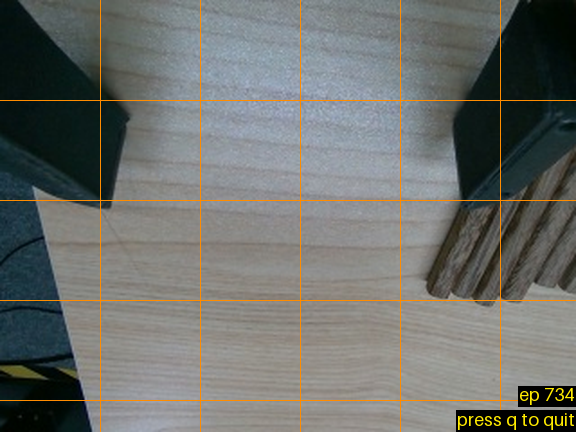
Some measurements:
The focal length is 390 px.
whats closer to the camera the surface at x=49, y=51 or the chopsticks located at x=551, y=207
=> surface at x=49, y=51
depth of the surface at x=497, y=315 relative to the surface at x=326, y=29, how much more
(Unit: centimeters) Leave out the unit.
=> 3.6
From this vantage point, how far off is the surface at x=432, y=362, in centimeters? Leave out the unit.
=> 13.7
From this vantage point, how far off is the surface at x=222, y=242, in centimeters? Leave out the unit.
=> 11.9
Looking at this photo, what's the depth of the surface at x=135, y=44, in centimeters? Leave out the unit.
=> 9.5
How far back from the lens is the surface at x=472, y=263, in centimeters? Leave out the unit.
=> 10.9
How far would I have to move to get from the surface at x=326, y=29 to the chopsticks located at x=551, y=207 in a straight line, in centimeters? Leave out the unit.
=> 7.5
